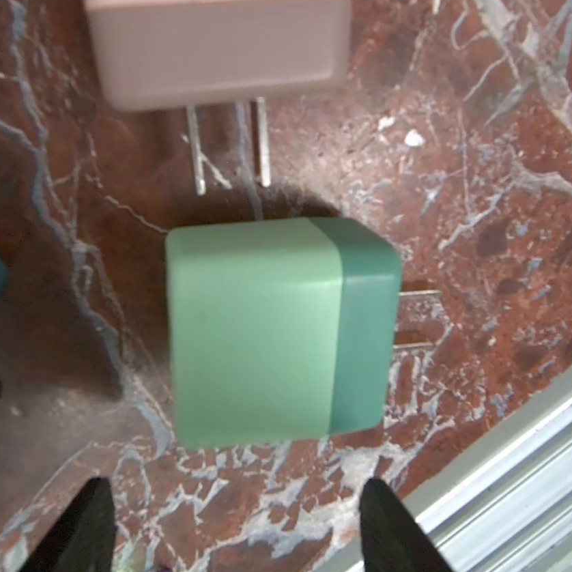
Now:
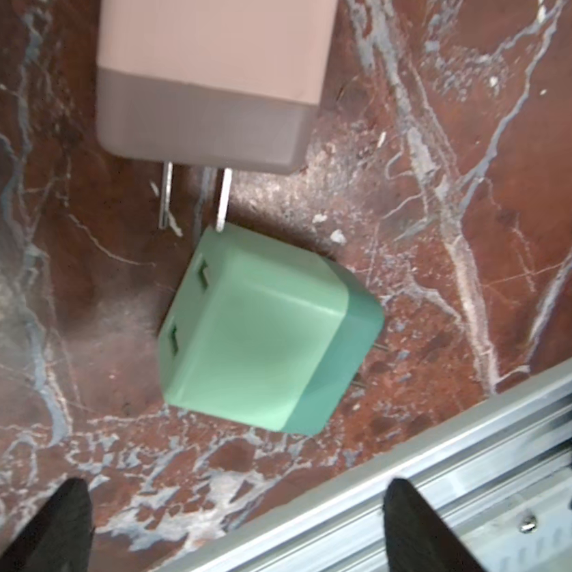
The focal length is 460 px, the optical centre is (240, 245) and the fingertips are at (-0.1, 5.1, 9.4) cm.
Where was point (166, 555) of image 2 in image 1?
[314, 557]
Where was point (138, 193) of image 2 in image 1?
[171, 152]
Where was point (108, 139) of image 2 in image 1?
[117, 94]
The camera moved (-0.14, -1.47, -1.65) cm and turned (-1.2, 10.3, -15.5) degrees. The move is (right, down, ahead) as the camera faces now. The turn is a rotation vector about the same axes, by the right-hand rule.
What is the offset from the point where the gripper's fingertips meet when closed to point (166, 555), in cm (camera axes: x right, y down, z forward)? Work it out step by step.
Match in image 1: (314, 557)
Lens distortion: small, but non-square pixels can throw off triangulation
Depth by eye ≈ 16.6 cm
Right of the camera ≈ -2.7 cm
Down from the camera ≈ 10.5 cm
Offset = (right, down, depth) - fingertips = (-2.7, 10.5, 16.6) - (-0.1, 5.1, 9.4) = (-2.6, 5.4, 7.2) cm
Between the fingers? no
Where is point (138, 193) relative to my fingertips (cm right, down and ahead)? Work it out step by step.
Match in image 1: (171, 152)
Lens distortion: small
Corrected for the turn = (171, 152) rotated by (1.2, -10.3, 15.5) degrees = (114, 111)
Shift in y = 111 - 193 = -82 px
Pixels from centre = 111 - 245 = -134 px
Depth = (focal length * move down - pixels from centre * move ahead) / shift = (460 * (-1.47) - (-134) * (-1.65)) / (-82) = (-676.2 - 221.1) / (-82) = -897.3 / (-82) = 10.9 cm
Right of the camera = (x - centre x) * depth / focal length = (138 - 240) * 10.9 / 460 = -2.4 cm
Down from the camera = (y - centre y) * depth / focal length = (193 - 245) * 10.9 / 460 = -1.2 cm
Offset = (right, down, depth) - fingertips = (-2.4, -1.2, 10.9) - (-0.1, 5.1, 9.4) = (-2.3, -6.3, 1.5) cm
Between the fingers? no
